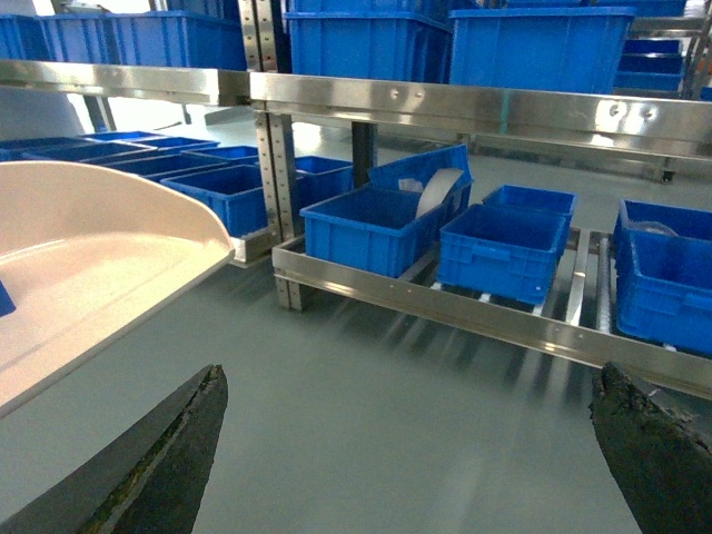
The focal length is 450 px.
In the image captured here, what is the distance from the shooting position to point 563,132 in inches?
35.55

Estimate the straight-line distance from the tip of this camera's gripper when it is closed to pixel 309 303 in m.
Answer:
1.704

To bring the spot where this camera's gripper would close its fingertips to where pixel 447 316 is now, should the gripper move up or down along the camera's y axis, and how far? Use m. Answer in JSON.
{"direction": "down", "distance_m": 0.086}

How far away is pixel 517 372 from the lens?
1.479m

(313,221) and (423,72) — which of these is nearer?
(423,72)

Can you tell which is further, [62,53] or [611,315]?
[62,53]

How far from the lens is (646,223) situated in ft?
5.044

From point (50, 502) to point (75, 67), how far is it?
181.1 centimetres

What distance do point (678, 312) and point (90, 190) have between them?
1179mm

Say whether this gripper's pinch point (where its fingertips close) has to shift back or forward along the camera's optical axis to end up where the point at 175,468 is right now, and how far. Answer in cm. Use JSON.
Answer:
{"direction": "back", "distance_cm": 2.3}

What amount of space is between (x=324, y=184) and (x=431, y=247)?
0.574m

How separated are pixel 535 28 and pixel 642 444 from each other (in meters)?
1.007

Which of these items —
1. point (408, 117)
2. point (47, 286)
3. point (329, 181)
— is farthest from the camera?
point (329, 181)

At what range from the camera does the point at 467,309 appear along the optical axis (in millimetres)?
1217

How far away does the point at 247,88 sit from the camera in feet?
4.211

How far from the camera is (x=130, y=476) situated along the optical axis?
67 millimetres

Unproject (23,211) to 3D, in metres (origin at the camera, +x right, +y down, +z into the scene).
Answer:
(-0.237, -0.046, 0.306)

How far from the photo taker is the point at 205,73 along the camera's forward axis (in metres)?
1.232

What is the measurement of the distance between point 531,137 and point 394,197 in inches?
31.24

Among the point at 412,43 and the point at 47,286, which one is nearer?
the point at 47,286

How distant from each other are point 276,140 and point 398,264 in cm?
55.9

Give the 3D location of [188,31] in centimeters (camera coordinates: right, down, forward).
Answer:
(-50.3, -70.3, 125.6)

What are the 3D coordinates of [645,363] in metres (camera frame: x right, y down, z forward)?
(0.672, 0.205, 1.062)

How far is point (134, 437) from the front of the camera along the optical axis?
7.5 cm

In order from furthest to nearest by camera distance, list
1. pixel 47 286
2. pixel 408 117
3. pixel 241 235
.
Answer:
1. pixel 241 235
2. pixel 408 117
3. pixel 47 286

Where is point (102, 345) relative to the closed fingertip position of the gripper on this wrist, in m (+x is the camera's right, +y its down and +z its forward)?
(-0.157, 0.015, 0.148)

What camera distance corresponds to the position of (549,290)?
1270 millimetres
